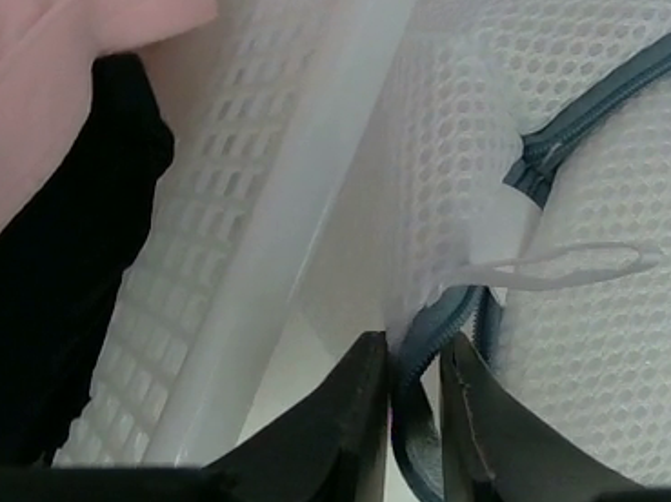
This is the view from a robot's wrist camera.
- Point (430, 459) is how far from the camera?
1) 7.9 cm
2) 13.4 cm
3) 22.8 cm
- 2
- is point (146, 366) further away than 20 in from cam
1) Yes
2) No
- 2
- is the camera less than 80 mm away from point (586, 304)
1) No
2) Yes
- 1
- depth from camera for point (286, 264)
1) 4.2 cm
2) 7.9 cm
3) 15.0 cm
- 3
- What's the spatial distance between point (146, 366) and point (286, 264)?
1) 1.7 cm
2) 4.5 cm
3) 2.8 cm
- 2
